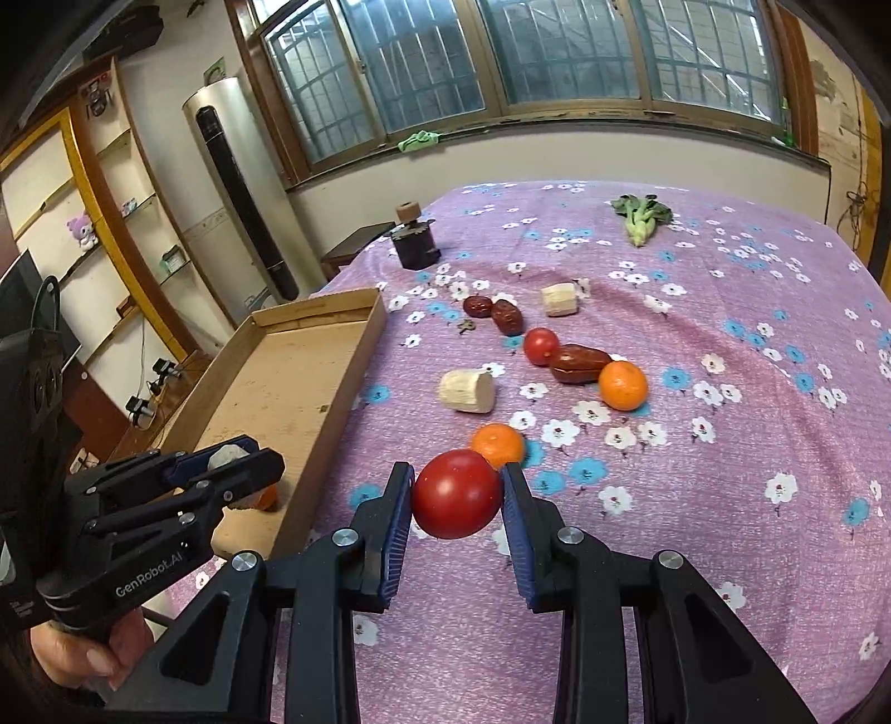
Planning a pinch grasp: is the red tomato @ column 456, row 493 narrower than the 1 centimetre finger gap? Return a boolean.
False

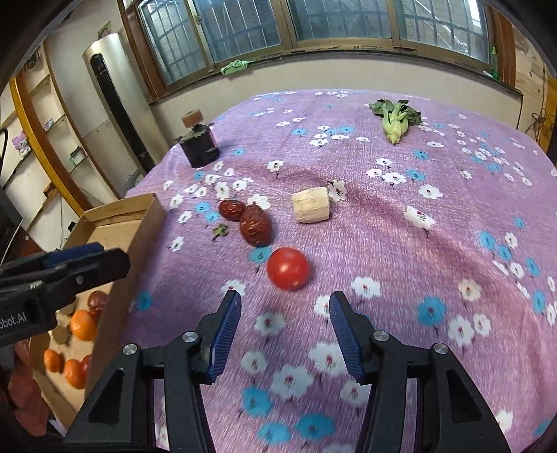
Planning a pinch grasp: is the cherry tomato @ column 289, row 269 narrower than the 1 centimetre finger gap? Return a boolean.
False

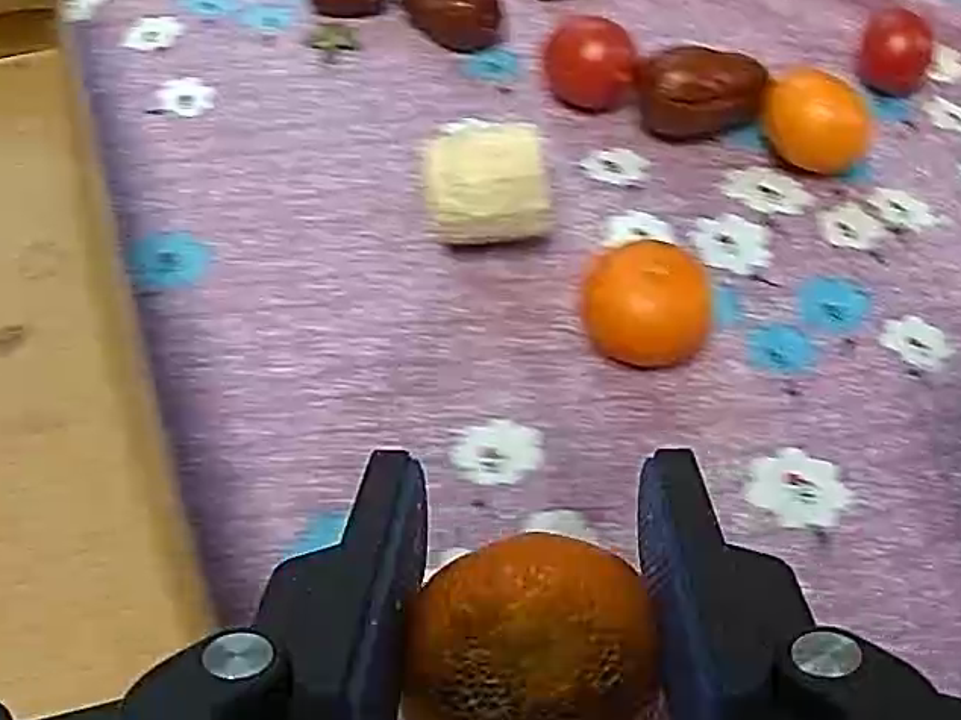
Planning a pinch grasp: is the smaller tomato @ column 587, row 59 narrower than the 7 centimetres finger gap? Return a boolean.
True

